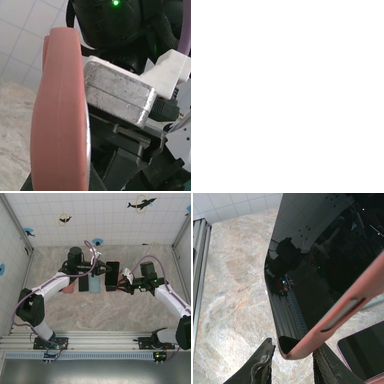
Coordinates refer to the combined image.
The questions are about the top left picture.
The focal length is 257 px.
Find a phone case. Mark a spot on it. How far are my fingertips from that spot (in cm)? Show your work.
Where the fingertips would meet: at (62, 170), depth ≈ 9.6 cm
Phone case: at (61, 139), depth ≈ 5.3 cm
Forward = object depth − fingertip depth = 5.3 − 9.6 = -4.3 cm
Right of the fingertips ≈ -0.1 cm
Down from the fingertips ≈ -2.1 cm
Straight-line distance = √(forward² + right² + down²) = √((-4.3)² + (-0.1)² + (-2.1)²) = 4.8 cm
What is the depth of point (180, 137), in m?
0.434
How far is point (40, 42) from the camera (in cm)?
68.0
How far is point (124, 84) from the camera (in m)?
0.138
